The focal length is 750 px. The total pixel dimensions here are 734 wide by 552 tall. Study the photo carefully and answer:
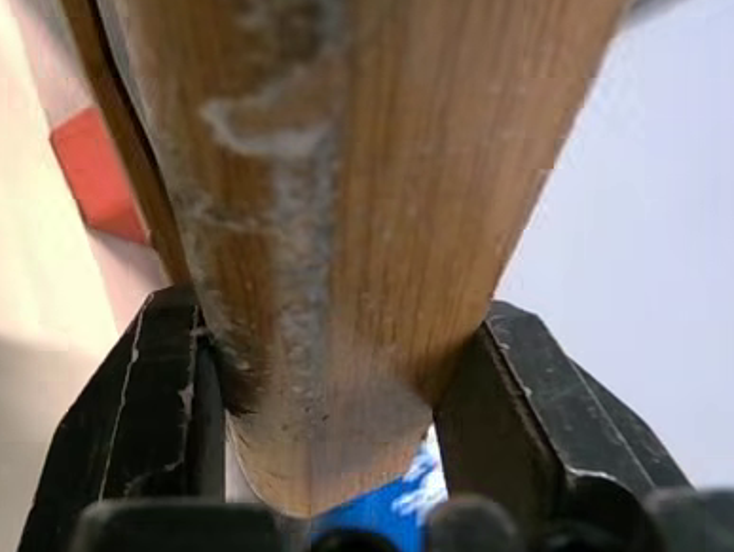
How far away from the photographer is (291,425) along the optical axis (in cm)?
8.5

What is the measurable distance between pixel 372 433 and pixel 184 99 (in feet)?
0.161

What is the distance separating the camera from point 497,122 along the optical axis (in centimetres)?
6.6

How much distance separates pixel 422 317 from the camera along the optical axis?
7.1cm

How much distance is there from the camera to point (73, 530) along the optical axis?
6.1 cm

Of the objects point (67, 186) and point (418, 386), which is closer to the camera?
point (418, 386)

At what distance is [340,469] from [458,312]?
40 mm

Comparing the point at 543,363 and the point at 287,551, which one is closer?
the point at 287,551

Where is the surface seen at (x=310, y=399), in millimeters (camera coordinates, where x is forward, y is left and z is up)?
(78, 6, -13)

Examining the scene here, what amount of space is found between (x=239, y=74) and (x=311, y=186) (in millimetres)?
13

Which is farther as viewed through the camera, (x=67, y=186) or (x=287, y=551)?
(x=67, y=186)

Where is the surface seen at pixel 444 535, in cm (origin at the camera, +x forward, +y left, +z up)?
(5.8, -0.6, -2.0)

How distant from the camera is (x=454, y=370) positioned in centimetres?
8.8

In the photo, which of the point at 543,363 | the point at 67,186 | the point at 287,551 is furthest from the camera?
the point at 67,186

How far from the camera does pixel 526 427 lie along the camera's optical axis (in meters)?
0.072

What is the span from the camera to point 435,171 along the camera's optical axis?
67 millimetres

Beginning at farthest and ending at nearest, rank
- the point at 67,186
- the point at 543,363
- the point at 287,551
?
the point at 67,186 > the point at 543,363 > the point at 287,551

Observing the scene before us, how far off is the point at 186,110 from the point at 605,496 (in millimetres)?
49

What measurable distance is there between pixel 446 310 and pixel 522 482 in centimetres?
1.7

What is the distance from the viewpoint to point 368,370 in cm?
7.5

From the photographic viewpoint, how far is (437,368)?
8.3cm

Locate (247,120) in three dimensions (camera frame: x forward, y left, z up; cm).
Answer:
(6.1, 1.0, 1.3)
